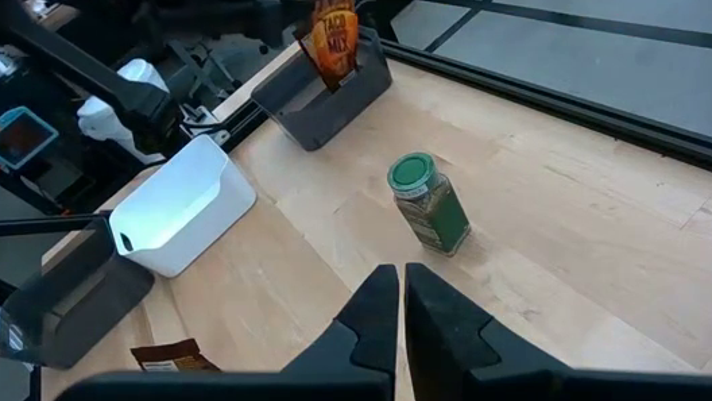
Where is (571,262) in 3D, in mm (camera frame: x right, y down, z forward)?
(188, 54, 381)

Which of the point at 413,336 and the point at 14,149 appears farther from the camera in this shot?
the point at 14,149

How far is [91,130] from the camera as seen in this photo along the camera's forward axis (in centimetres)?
211.6

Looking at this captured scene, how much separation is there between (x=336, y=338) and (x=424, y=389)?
2.6 centimetres

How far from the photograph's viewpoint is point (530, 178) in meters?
0.45

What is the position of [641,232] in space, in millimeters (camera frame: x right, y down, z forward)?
(242, 28, 368)

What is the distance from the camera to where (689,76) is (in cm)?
144.4

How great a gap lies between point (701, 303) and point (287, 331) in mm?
371

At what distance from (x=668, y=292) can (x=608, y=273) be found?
0.04 meters

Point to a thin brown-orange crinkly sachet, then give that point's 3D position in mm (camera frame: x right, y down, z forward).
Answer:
(333, 38), at (-31, -225, 611)

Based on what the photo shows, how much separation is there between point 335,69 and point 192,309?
0.39 metres

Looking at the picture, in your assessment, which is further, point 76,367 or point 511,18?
point 511,18

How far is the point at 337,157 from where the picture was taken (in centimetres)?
62.7

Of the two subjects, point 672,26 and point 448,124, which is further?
point 672,26

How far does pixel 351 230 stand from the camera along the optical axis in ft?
1.73

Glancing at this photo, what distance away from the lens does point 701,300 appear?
1.044ft

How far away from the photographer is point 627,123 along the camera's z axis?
426 mm

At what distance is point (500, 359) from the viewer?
0.06m
